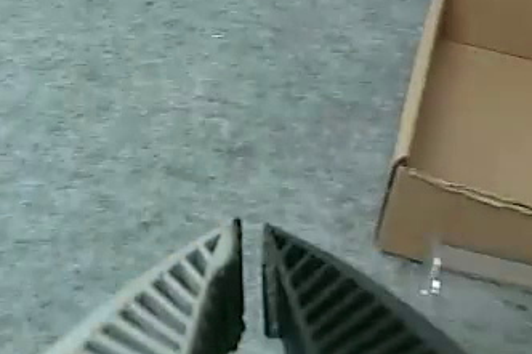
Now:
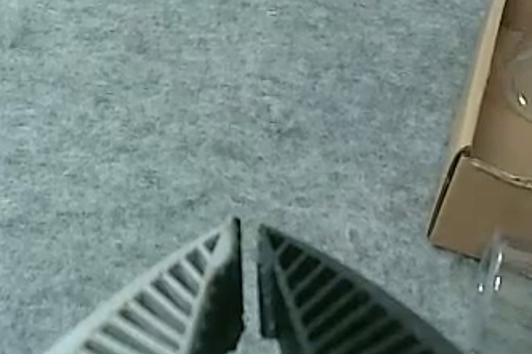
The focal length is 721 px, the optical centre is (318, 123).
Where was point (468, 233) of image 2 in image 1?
[410, 239]
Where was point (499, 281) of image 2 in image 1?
[438, 284]
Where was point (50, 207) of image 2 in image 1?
[8, 236]
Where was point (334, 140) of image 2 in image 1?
[282, 156]
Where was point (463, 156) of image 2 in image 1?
[401, 165]
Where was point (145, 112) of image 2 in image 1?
[97, 139]
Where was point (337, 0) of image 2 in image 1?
[282, 21]
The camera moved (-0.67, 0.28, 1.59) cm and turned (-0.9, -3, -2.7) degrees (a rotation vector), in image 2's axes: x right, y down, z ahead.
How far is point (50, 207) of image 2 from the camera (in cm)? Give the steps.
Match in image 1: (8, 236)
Lens distortion: small
Without the rotation = (8, 236) rotated by (0.9, 3, 2.7) degrees = (48, 209)
Disparity in x = 48 - 50 = -2 px, too small to triangulate
Depth by eye ≈ 29.7 cm
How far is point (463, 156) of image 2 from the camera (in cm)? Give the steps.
Match in image 1: (401, 165)
Lens distortion: small
Without the rotation = (401, 165) rotated by (0.9, 3, 2.7) degrees = (438, 159)
Disparity in x = 438 - 463 = -25 px
Pixels from centre = 438 - 318 = 120 px
Depth = (focal length * move right - pixels from centre * move ahead) / disparity = (721 * (-0.67) - 120 * 1.59) / (-25) = (-483.07 - 190.8) / (-25) = -673.87 / (-25) = 27.0 cm
